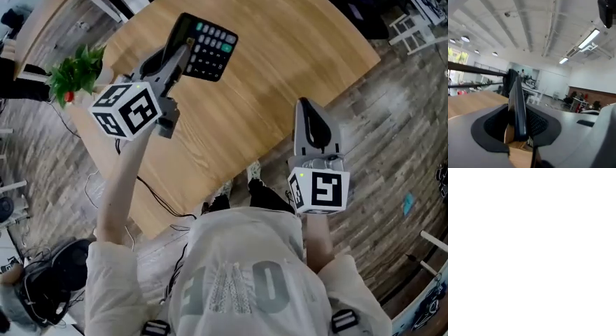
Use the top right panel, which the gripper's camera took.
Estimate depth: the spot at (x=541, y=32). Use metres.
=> about 2.884 metres
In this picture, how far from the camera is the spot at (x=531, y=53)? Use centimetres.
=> about 570.5 centimetres
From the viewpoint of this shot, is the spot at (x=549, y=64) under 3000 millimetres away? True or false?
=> false
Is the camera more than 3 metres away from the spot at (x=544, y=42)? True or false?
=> true
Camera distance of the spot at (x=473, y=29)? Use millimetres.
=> about 2464 millimetres
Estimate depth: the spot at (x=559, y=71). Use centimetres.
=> about 568.5 centimetres
